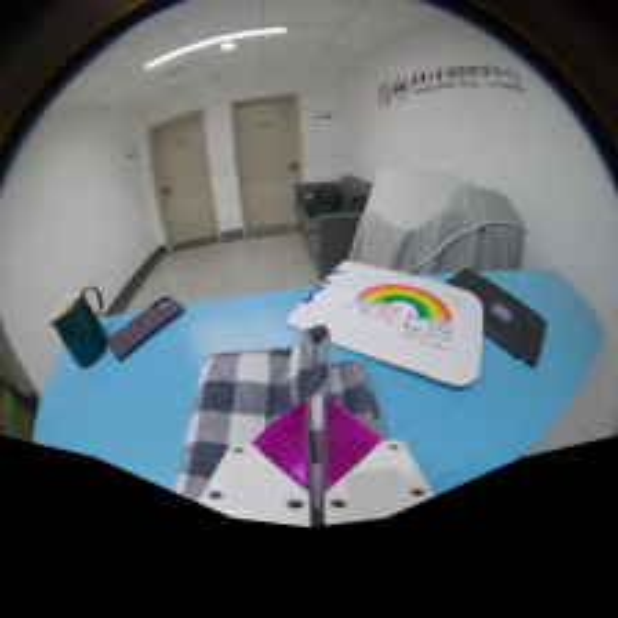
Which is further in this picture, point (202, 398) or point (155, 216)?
point (155, 216)

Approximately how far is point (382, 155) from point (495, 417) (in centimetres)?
255.8

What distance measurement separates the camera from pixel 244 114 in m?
2.532

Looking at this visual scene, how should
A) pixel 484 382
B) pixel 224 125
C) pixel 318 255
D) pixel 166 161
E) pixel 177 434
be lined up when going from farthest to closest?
pixel 166 161 → pixel 224 125 → pixel 318 255 → pixel 484 382 → pixel 177 434

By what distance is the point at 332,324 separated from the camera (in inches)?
14.00

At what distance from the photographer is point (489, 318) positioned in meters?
0.334

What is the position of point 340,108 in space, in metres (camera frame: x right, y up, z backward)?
(0.450, 2.870, -2.546)

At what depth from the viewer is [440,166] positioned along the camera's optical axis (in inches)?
50.56

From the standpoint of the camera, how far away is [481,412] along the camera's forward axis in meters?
0.216

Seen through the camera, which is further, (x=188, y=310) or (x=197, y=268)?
(x=197, y=268)

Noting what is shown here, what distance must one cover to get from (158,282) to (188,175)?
5.756ft

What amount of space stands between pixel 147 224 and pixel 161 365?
3644 millimetres

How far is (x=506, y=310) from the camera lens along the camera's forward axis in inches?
13.66

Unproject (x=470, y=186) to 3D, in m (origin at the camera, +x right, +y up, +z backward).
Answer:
(0.554, 0.420, -0.608)

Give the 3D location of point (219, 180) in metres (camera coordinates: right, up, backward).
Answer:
(-1.273, 1.802, -2.898)

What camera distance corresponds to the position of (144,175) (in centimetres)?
253.3

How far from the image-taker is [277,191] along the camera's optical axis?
3294 millimetres

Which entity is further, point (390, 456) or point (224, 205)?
point (224, 205)

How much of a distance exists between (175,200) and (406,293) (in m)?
3.853

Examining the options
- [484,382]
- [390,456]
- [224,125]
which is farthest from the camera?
[224,125]

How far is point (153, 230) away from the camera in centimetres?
303.6

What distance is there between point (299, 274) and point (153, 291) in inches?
65.71

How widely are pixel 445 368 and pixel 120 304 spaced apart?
2.888m
